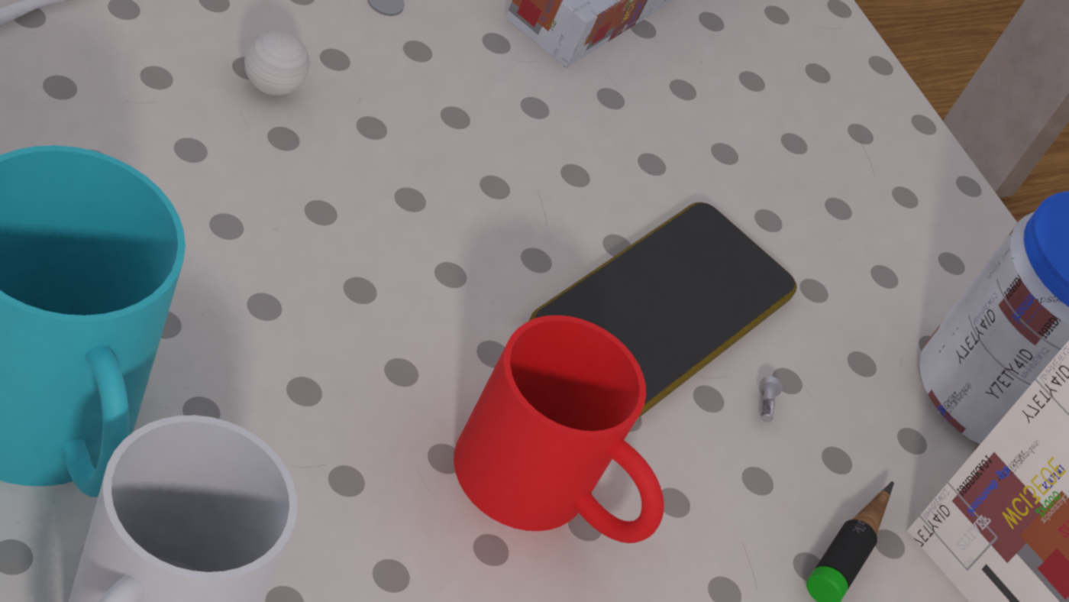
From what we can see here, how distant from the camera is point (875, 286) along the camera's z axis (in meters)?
1.06

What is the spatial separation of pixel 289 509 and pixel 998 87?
1.69 metres

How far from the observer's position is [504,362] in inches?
32.86

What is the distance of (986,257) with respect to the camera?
3.633ft

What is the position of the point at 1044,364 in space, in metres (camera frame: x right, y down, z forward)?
(0.253, 0.032, 0.951)

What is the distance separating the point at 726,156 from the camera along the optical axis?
109.0 centimetres

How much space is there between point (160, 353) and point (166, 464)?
13.4 centimetres

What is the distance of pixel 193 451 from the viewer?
0.74 m

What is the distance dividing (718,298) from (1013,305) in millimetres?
151

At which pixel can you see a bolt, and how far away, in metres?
[769, 393], 0.970 metres

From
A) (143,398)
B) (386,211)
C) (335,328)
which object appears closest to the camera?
(143,398)

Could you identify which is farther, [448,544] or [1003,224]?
[1003,224]

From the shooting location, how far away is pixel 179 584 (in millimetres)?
691

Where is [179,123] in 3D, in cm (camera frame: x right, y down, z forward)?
(-17.9, -9.0, 96.8)

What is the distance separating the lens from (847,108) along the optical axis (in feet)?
3.79

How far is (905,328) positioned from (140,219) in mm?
446

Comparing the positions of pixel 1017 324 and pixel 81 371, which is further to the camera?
pixel 1017 324

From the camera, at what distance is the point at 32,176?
0.79m
